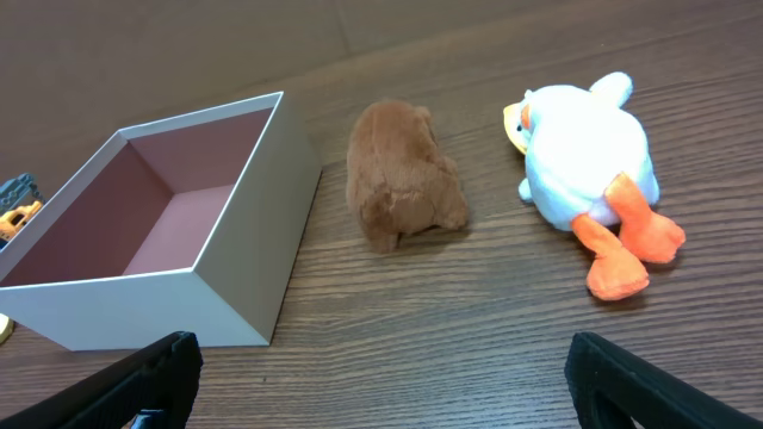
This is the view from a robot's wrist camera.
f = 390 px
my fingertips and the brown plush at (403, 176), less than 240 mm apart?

yes

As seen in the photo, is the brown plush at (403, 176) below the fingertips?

no

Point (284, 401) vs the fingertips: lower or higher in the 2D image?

lower

